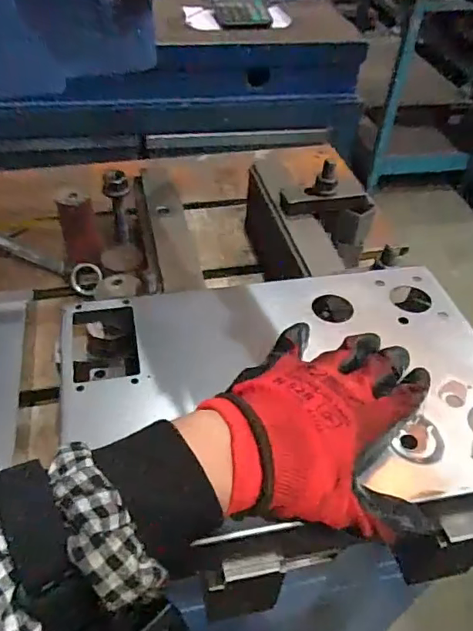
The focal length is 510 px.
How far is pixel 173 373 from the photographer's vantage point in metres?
0.352

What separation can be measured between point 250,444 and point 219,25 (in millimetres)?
1189

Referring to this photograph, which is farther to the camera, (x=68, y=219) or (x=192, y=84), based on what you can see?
(x=192, y=84)

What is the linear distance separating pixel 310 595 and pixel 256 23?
1186 mm

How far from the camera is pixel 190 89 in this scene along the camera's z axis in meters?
1.133

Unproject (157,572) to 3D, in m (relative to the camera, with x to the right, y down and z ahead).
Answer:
(-0.032, 0.103, 0.199)

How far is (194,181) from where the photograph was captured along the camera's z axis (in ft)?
2.513

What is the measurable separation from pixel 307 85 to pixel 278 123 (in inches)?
3.99

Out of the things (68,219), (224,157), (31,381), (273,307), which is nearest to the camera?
(273,307)

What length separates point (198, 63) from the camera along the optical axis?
111.3 centimetres

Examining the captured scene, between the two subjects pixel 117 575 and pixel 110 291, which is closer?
pixel 117 575

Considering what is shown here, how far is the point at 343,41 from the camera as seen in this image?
3.801ft

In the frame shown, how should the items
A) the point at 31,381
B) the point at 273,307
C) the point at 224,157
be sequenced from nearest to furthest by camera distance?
1. the point at 273,307
2. the point at 31,381
3. the point at 224,157

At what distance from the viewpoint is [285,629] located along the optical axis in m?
0.871

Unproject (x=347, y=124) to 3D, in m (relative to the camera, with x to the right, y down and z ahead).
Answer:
(0.261, -0.447, 1.252)

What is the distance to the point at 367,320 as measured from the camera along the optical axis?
15.69 inches

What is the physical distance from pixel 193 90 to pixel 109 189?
28.42 inches

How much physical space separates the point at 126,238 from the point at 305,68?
83.7 centimetres

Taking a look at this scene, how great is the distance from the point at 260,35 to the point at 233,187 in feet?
1.868

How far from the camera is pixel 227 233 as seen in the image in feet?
2.274

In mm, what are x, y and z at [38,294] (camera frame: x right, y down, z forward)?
(-216, -22, 558)

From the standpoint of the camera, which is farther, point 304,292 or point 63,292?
point 63,292

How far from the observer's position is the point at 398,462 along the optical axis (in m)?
0.310
